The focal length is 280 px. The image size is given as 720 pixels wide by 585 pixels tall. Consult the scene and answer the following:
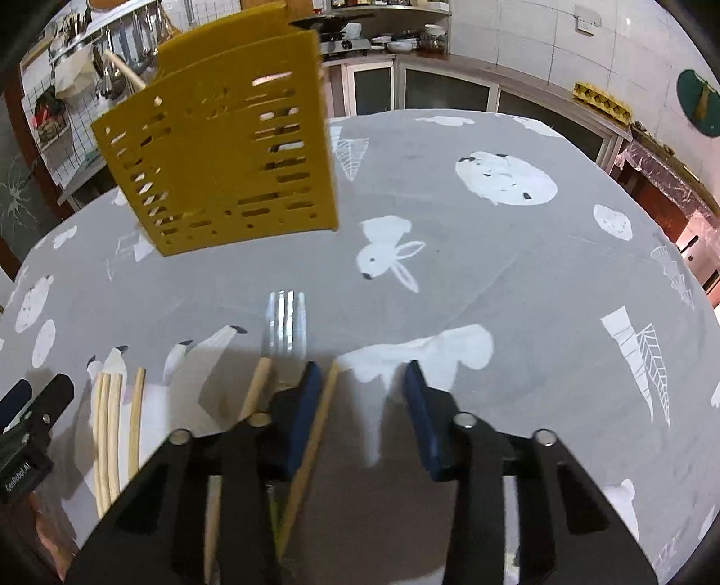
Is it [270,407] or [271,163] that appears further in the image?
[271,163]

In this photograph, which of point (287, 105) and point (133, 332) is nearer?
point (287, 105)

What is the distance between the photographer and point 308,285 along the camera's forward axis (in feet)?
0.52

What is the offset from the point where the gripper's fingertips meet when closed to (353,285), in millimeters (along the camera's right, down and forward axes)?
(-5, -42, 27)

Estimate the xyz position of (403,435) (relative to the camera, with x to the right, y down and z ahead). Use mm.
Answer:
(19, 61, 109)

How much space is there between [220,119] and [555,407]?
233 millimetres

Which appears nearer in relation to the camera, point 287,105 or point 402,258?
point 287,105

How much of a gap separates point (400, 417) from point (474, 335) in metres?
0.06

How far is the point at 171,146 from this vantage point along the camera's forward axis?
119mm

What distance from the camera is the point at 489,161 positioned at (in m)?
0.24

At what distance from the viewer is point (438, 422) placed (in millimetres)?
79

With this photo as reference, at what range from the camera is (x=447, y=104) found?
3.353ft

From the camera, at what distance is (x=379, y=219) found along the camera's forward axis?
0.19m

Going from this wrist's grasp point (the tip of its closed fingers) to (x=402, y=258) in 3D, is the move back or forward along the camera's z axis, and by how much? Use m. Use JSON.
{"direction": "forward", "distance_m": 0.037}

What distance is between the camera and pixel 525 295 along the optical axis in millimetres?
146

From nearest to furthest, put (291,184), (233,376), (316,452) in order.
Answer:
1. (316,452)
2. (233,376)
3. (291,184)

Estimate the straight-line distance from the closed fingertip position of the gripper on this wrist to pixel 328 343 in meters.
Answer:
0.02

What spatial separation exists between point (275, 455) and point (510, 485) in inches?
4.00

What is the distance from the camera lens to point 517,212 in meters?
0.19

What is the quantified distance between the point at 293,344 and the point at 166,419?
0.282ft

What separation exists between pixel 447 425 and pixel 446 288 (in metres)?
0.09

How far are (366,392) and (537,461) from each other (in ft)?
0.27

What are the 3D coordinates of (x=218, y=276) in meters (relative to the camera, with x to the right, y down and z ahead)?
(-0.095, -0.013, 0.167)

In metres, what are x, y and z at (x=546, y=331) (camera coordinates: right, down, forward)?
(0.105, 0.020, 0.131)

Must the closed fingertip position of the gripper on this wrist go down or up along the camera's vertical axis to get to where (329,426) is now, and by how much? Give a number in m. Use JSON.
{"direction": "down", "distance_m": 0.022}

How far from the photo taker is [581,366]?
0.12m

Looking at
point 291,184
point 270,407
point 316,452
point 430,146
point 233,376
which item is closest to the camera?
point 270,407
